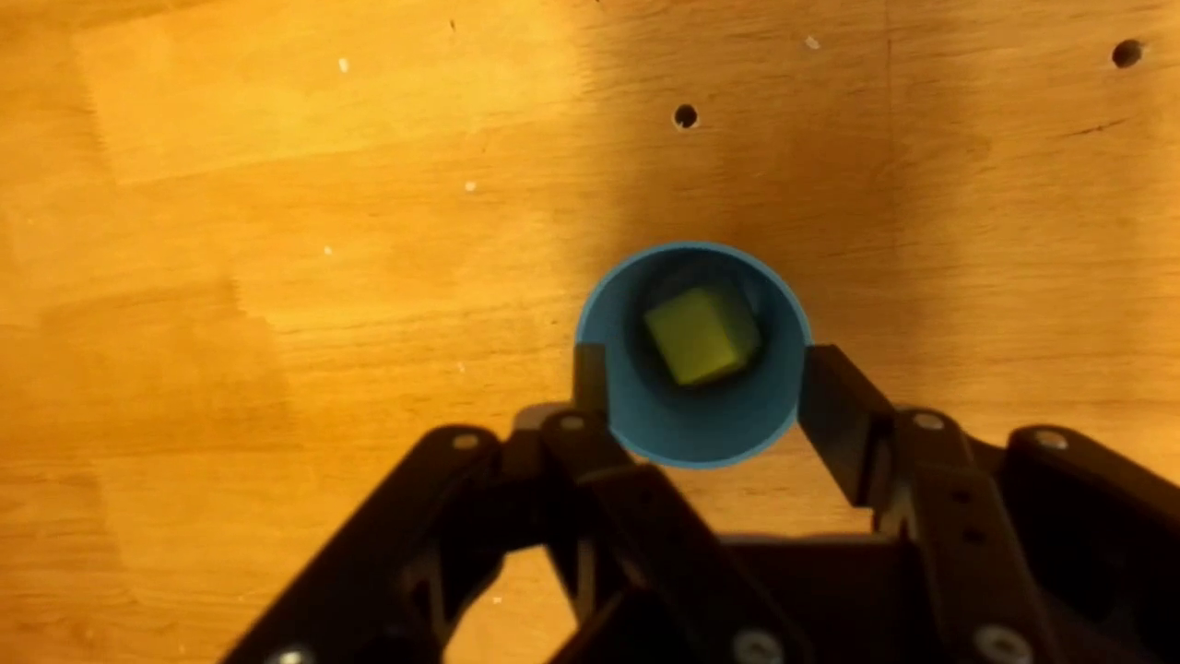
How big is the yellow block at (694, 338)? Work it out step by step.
True size ~ 4.1 cm
Edge pixels: (660, 355), (747, 313)
Size in the image = sqrt((747 - 660)**2 + (355 - 313)**2) = 97 px
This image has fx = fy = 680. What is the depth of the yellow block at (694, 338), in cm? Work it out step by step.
Distance = focal length * true size / size in the image = 680 * 4.1 / 97 = 28.7 cm
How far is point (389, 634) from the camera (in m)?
0.08
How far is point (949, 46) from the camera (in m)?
0.26
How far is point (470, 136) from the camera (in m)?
0.31
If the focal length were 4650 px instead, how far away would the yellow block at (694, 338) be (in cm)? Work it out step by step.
Distance = focal length * true size / size in the image = 4650 * 4.1 / 97 = 196.5 cm
